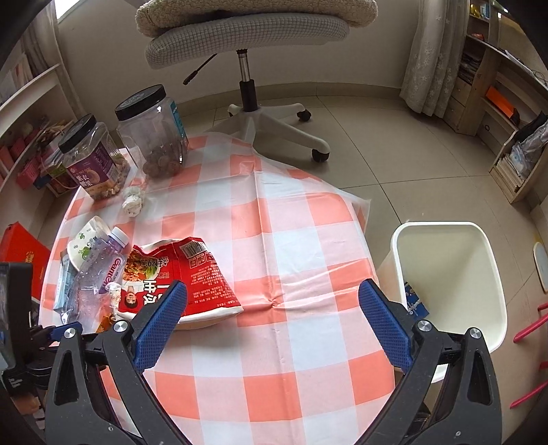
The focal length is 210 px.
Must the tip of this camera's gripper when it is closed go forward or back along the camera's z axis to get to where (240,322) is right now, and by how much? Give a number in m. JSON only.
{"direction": "forward", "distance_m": 0.083}

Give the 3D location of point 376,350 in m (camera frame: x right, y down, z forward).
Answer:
(0.112, 0.137, 0.180)

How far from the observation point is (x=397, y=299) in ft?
0.70

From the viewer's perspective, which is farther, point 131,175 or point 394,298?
point 131,175

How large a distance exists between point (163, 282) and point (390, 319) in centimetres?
21.4

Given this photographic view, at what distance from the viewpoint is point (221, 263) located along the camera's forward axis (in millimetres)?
253

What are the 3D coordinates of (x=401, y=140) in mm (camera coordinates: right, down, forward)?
(601, -396, 812)

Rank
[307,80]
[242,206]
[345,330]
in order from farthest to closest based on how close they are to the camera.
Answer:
[307,80]
[242,206]
[345,330]

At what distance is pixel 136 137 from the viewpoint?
272 mm

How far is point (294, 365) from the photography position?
0.596ft

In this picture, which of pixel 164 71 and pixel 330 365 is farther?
pixel 164 71

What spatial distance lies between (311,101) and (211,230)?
1068mm

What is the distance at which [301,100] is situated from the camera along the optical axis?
3.420 feet

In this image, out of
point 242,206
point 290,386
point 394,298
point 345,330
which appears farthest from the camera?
point 242,206

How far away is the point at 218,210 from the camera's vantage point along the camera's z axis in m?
0.30

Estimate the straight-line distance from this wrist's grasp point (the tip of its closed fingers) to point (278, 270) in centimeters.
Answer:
11.4

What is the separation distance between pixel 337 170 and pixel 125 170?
646 millimetres

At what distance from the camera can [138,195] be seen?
0.29m

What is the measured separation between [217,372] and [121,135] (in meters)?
0.37

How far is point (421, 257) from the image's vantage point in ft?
1.01

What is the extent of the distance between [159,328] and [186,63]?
1218mm

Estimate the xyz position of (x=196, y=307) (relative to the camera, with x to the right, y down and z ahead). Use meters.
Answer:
(-0.076, 0.082, 0.186)

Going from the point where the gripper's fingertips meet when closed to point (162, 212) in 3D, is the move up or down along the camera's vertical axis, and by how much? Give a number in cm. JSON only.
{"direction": "up", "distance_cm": 5.4}

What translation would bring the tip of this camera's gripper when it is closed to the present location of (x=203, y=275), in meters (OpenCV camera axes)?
(-0.070, 0.014, 0.065)

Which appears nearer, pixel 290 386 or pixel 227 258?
pixel 290 386

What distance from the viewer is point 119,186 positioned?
1.143 ft

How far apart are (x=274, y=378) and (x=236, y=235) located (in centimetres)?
18.1
